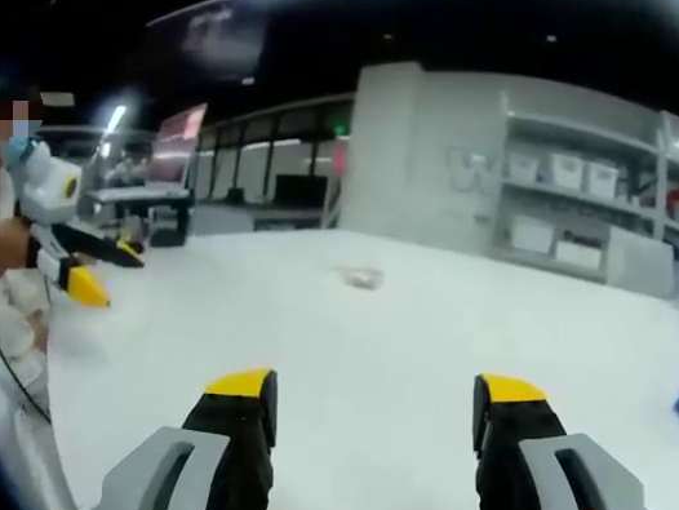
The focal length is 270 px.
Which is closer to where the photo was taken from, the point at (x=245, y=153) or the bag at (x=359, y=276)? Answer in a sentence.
The bag at (x=359, y=276) is closest.

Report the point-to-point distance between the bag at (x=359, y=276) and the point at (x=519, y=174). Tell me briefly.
Estimated: 212 centimeters.

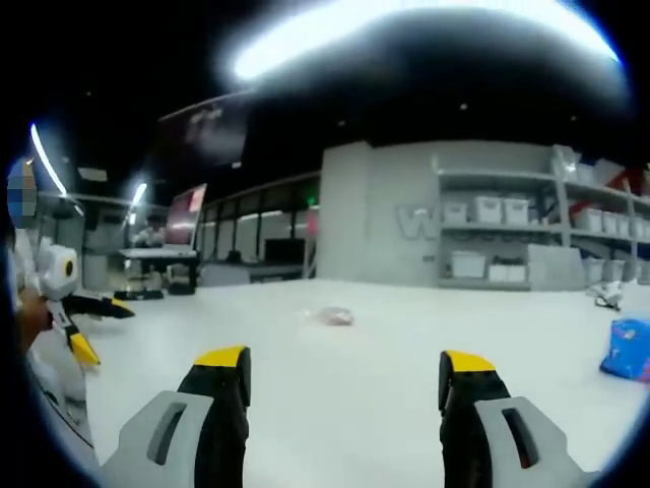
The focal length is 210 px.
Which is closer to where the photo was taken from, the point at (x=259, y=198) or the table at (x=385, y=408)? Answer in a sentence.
The table at (x=385, y=408) is closest.

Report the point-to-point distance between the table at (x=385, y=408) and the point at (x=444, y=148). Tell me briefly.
Estimated: 320 centimeters.

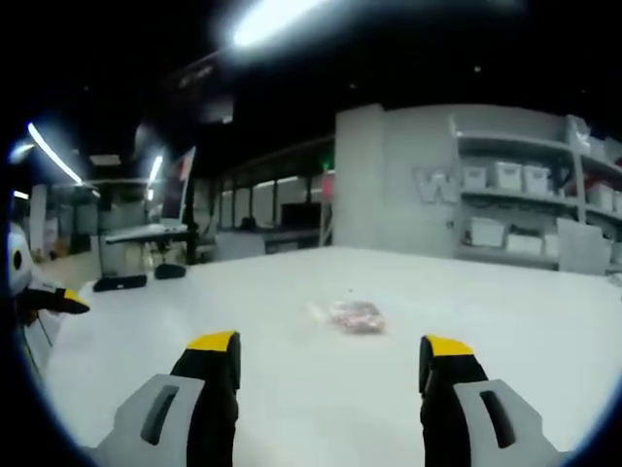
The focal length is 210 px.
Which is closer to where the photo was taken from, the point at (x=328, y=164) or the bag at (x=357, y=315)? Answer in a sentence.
The bag at (x=357, y=315) is closest.

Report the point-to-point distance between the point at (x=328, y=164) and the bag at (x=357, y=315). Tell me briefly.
Estimated: 345 centimeters.

